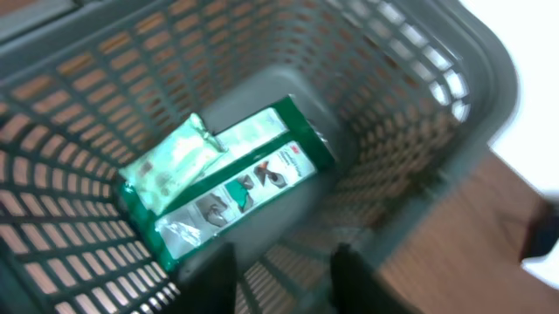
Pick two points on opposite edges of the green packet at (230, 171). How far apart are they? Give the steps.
Real size ≈ 30.0 cm
Endpoints: (138, 231), (307, 122)
Apparent size = √((307 - 138)² + (231 - 122)²) = 201 px
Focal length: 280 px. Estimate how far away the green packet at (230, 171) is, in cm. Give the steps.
Depth = focal length · real size / apparent size = 280 · 30.0 / 201 = 41.8 cm
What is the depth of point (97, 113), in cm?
29.6
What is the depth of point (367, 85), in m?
0.400
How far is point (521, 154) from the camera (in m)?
0.533
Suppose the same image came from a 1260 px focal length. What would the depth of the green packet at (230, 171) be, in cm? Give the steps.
Depth = focal length · real size / apparent size = 1260 · 30.0 / 201 = 188.1 cm
